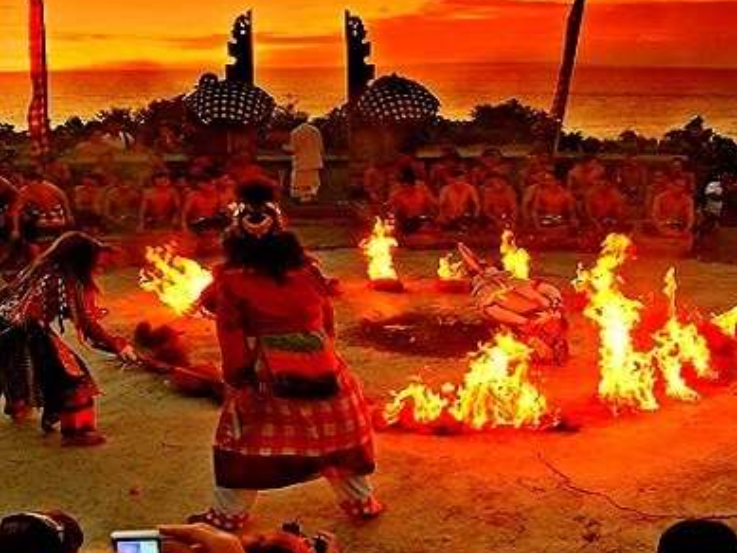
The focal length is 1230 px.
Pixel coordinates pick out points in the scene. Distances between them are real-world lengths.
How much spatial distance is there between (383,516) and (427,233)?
9148mm

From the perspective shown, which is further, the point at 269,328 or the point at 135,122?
the point at 135,122

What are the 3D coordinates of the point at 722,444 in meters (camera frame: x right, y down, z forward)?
(2.22, 1.05, 7.80)

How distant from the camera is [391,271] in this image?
42.8 feet

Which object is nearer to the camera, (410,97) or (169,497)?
(169,497)

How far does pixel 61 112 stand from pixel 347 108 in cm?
5311

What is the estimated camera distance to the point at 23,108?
7667 centimetres

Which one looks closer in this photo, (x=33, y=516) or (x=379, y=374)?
(x=33, y=516)

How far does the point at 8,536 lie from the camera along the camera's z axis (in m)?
3.30

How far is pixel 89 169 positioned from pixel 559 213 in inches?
281

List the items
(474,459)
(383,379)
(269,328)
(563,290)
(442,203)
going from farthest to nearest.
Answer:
1. (442,203)
2. (563,290)
3. (383,379)
4. (474,459)
5. (269,328)

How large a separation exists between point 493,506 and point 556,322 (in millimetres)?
2997

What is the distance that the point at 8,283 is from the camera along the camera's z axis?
26.3ft

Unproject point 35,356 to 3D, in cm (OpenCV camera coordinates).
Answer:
(-214, 52, 785)

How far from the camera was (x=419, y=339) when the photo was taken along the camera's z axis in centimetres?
1056

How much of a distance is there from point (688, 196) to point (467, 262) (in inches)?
236

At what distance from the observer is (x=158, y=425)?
27.1ft

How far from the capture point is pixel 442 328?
36.0 feet

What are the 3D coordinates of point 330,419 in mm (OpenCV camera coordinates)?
(-191, 720, 6200)

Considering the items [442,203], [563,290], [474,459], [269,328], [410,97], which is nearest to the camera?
[269,328]

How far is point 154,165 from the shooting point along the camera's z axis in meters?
18.1

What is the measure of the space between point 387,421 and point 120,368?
2.66 meters

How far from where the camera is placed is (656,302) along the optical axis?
12210 millimetres
